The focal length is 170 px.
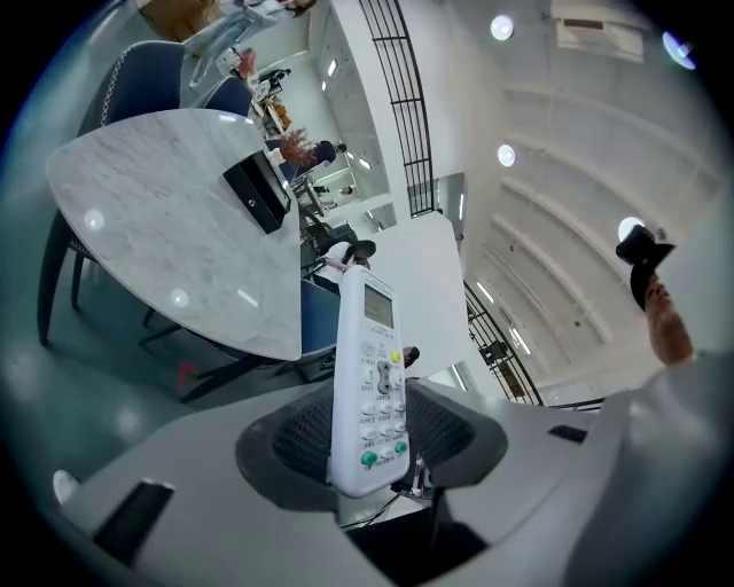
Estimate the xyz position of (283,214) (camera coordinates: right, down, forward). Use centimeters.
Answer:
(-31.2, -29.9, 56.3)

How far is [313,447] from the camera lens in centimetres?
7.3

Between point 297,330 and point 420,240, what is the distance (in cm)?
384.7

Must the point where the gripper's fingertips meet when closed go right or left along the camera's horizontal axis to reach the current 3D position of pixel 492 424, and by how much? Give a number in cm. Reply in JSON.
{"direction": "right", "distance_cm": 4.2}

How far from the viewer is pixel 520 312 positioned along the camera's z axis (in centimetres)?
485.0

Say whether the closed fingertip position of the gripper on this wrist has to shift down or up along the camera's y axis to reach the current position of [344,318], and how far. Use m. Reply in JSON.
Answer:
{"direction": "up", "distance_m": 0.040}

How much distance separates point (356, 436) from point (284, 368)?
162.2 cm

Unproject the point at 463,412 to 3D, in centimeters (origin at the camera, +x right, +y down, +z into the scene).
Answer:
(4.3, 5.3, 6.5)

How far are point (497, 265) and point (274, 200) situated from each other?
6951mm

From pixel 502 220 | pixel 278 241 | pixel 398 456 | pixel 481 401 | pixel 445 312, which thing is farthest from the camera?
pixel 502 220

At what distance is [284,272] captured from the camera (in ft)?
1.819

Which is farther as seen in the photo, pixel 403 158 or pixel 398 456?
pixel 403 158

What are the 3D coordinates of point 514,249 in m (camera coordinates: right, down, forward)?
(4.569, -1.489, 4.428)

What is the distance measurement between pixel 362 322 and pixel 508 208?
20.881ft

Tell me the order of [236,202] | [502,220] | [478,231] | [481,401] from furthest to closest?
[478,231] → [502,220] → [236,202] → [481,401]

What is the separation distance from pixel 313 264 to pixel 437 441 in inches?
73.66

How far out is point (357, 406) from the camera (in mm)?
87

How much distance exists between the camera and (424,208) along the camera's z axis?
4.663m

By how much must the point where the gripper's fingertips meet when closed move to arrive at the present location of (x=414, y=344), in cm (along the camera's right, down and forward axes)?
(74.0, 74.0, 264.1)

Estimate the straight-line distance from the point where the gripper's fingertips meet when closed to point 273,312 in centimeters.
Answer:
39.0

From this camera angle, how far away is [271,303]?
41.4cm

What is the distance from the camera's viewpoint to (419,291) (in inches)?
123.55

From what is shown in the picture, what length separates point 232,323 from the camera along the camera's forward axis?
0.265 meters

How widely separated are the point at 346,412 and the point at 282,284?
1.660ft

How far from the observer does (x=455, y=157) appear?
136.88 inches

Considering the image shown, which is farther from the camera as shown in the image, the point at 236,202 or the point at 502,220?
the point at 502,220

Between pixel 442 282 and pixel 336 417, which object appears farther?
pixel 442 282
